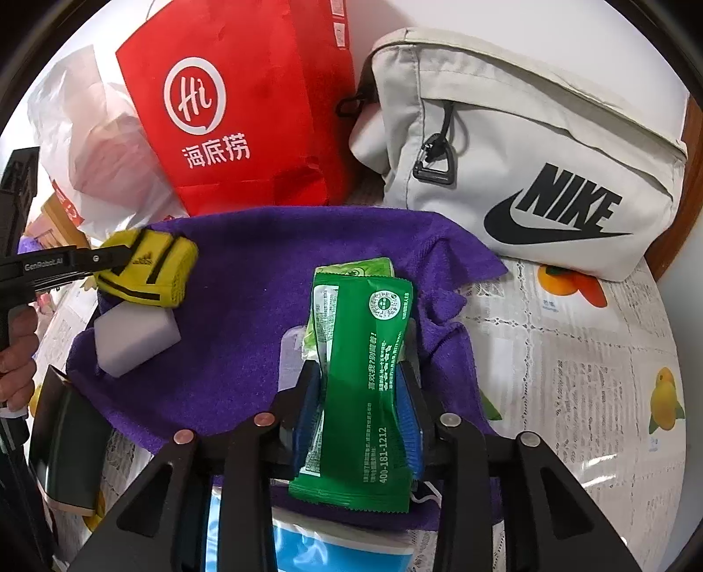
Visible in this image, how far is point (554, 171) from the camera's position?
13.7cm

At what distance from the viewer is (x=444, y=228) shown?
0.186 meters

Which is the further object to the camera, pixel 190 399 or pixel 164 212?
pixel 164 212

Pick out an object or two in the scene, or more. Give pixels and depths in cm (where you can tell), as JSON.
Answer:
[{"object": "towel", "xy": [245, 316], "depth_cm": 20.0}, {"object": "fruit-print lace tablecloth", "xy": [593, 352]}, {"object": "blue-and-white pack", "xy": [333, 549]}, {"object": "grey Nike bag", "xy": [527, 175], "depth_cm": 14.8}, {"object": "white sponge block", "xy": [136, 339], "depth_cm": 16.1}, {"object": "dark green wet-wipe packet", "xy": [364, 374], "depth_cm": 12.0}]

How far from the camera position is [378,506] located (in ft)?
0.291

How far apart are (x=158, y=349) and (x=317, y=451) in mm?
166

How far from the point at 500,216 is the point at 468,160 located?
0.048 m

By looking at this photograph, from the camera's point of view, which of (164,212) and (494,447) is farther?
(164,212)

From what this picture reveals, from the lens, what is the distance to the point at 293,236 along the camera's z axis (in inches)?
9.06

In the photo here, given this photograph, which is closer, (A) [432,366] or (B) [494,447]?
(B) [494,447]

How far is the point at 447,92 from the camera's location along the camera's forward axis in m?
0.139

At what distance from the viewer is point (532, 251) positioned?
18.9 centimetres

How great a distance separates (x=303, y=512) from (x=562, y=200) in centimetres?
24.5

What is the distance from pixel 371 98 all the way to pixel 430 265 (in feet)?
0.588

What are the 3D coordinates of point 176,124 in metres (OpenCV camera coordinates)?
(-0.186, -0.179, 0.188)

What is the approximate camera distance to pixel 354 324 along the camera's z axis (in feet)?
0.434

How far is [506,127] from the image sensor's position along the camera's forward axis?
13.6 cm

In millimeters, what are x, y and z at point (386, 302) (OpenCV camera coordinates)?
(15, 2, 138)
